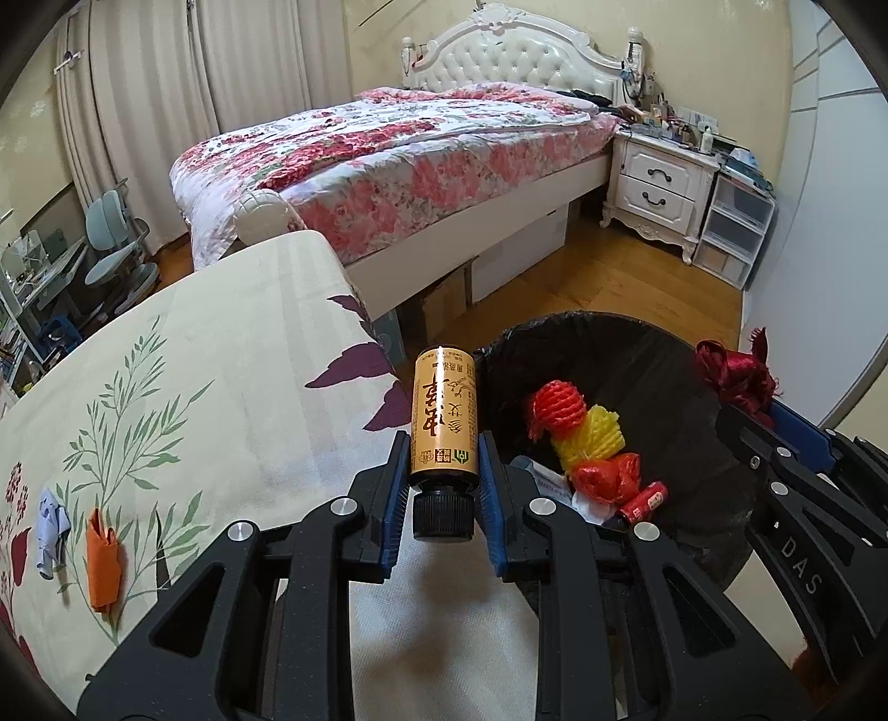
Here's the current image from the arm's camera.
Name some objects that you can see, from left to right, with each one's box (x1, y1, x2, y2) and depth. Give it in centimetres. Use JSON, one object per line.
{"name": "floral bed", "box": [170, 83, 619, 269], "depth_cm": 59.2}
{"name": "black trash bin", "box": [475, 312, 755, 589], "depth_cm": 30.3}
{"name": "red plastic wrapper", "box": [527, 380, 587, 442], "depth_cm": 28.0}
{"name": "yellow foam fruit net", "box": [552, 405, 625, 473], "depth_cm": 28.4}
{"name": "red plastic wrapper", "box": [569, 453, 641, 504], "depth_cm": 25.3}
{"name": "white nightstand", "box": [601, 129, 719, 265], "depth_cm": 126.4}
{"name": "red battery", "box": [618, 481, 668, 526], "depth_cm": 23.9}

